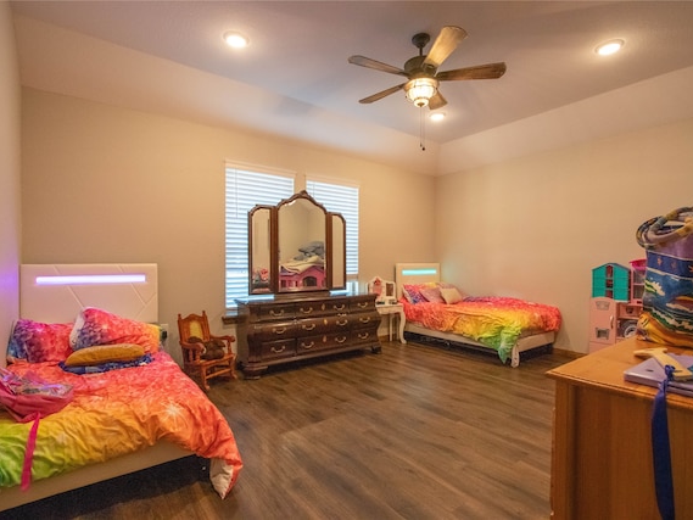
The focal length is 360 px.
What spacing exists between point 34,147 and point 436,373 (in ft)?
14.4

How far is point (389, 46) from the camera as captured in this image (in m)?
3.03

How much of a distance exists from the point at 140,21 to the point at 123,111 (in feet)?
3.70

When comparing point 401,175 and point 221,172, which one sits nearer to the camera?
point 221,172

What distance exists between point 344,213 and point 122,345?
10.6 feet

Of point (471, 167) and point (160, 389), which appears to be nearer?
point (160, 389)

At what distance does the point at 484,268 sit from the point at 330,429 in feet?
12.9

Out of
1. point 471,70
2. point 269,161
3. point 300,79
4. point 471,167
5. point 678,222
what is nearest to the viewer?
point 678,222

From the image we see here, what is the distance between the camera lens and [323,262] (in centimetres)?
470

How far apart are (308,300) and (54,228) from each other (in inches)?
98.4

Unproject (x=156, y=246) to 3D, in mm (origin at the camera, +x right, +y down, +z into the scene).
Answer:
(-1980, -139, 3745)

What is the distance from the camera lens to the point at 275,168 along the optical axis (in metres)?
4.54

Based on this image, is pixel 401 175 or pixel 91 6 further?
pixel 401 175

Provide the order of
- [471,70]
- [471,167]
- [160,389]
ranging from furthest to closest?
1. [471,167]
2. [471,70]
3. [160,389]

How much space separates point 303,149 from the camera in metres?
4.81

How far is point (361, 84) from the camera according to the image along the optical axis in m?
3.67

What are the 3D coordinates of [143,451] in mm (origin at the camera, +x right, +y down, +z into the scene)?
(-1112, 1047, 1965)

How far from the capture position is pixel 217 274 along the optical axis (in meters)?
4.13

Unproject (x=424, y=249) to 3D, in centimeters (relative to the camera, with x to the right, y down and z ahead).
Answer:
(135, -19, 622)

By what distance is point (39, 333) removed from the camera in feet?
9.00

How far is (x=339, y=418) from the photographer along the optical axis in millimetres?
2834

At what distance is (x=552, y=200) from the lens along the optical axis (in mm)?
4871

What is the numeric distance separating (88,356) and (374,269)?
3763 millimetres
